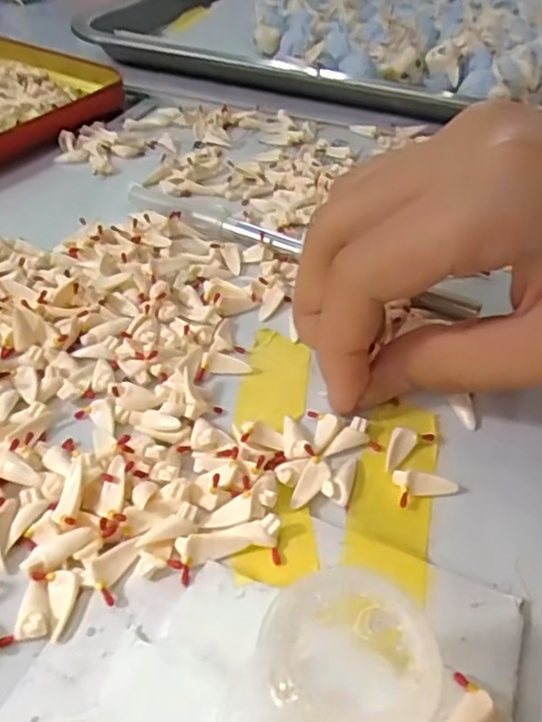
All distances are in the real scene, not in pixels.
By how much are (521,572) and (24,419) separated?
13.3cm

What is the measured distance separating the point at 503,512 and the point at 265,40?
13.91 inches

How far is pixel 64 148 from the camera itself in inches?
12.02

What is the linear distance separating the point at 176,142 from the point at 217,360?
6.65 inches

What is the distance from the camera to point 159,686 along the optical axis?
12.3 cm

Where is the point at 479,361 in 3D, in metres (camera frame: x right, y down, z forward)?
(0.053, 0.000, 0.161)

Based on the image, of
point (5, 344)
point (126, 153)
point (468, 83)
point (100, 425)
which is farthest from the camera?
point (468, 83)

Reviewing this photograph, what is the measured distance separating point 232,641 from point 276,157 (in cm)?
23.5

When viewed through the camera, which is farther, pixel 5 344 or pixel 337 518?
pixel 5 344

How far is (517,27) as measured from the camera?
16.56 inches

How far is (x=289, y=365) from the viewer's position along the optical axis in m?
0.20

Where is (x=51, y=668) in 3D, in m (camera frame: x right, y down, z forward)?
(-0.044, 0.061, 0.129)

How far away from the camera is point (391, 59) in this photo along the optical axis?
1.205 feet

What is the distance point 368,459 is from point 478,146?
3.31 inches

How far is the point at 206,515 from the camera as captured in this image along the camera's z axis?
156mm

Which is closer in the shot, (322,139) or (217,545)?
(217,545)

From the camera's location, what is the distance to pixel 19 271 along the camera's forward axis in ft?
0.74

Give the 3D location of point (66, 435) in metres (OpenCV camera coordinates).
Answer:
(-0.056, 0.020, 0.177)

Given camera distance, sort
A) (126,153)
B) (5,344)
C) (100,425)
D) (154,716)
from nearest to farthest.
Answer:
1. (154,716)
2. (100,425)
3. (5,344)
4. (126,153)

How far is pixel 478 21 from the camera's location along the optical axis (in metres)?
0.42

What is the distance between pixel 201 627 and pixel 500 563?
0.07 meters

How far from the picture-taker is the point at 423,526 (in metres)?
0.16

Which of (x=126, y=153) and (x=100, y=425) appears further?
(x=126, y=153)
